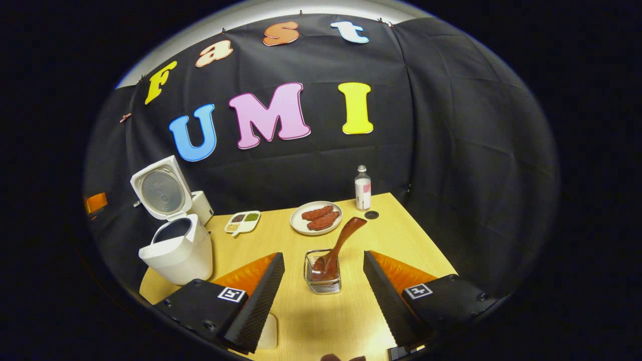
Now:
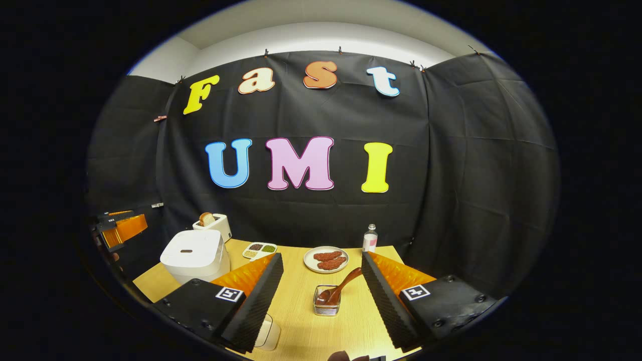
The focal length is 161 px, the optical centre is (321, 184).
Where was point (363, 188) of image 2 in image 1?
[344, 130]
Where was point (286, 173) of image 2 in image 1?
[255, 127]
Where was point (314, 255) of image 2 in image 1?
[302, 215]
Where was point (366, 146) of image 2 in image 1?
[340, 87]
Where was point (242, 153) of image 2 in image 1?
[206, 120]
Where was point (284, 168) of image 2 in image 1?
[252, 122]
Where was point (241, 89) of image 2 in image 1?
[198, 63]
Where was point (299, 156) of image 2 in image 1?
[266, 107]
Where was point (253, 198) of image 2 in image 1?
[225, 164]
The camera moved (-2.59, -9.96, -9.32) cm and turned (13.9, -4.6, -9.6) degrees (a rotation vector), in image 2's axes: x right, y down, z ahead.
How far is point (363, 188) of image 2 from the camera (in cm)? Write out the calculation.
In image 1: (344, 130)
Lens distortion: too large to triangulate
Depth by eye ≈ 82.9 cm
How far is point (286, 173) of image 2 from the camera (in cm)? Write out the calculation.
In image 1: (255, 127)
Lens distortion: too large to triangulate
Depth by eye ≈ 82.3 cm
